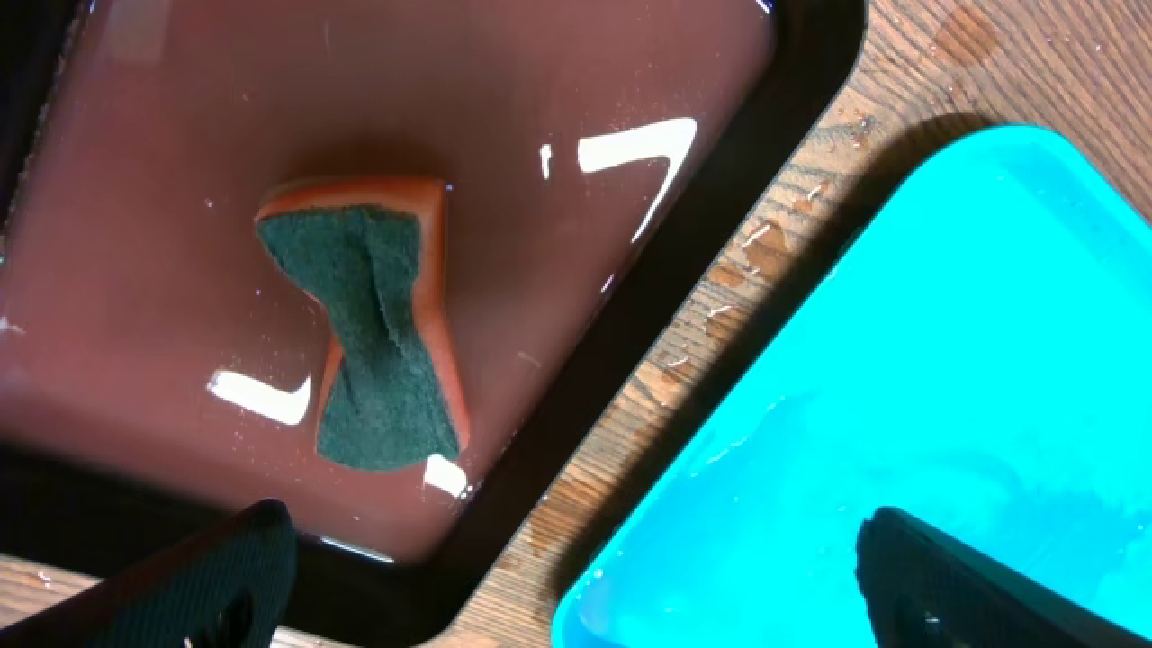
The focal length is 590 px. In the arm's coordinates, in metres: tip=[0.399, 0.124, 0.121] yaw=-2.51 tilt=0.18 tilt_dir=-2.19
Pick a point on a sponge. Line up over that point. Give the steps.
Sponge: at (350, 233)
Where the gripper would land: (517, 288)
Error right in the image: about -0.047 m
Error up in the image: about 0.028 m
Image right, in the arm's axes = (cos(yaw), sin(yaw)) = (cos(-2.51), sin(-2.51)) = (-0.807, -0.590)
Image up, in the arm's axes = (-sin(yaw), cos(yaw)) = (0.590, -0.807)
Move = error right * image right + error up * image up = -0.047 * (-0.807, -0.590) + 0.028 * (0.590, -0.807) = (0.054, 0.005) m
New position = tip + move = (0.399, 0.124) + (0.054, 0.005) = (0.453, 0.129) m
Length of the move = sqrt(0.054^2 + 0.005^2) = 0.054 m
Lined up already (within 0.02 m)? 0.054 >= 0.02, so no
